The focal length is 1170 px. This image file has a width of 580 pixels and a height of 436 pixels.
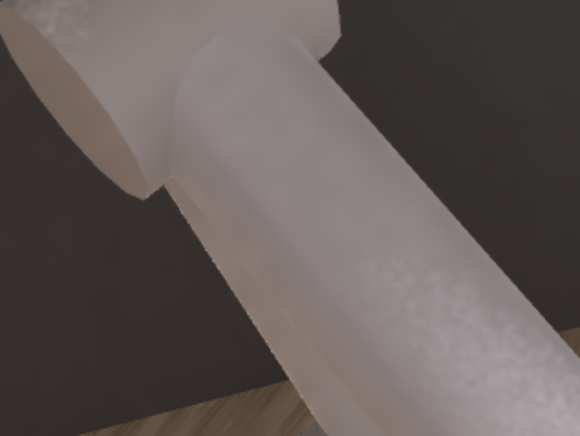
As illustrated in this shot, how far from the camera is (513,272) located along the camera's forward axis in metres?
0.708

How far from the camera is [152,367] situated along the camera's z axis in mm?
758

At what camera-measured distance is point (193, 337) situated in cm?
74.1

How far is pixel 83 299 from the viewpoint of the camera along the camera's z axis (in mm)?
696

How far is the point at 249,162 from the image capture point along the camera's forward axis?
1.238 feet

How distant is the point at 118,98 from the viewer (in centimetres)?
37.8

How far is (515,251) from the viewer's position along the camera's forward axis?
0.693 meters

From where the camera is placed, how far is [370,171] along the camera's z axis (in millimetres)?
375

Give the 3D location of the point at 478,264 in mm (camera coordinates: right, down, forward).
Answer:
(60, 15, 369)

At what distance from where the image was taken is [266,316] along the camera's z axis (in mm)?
468
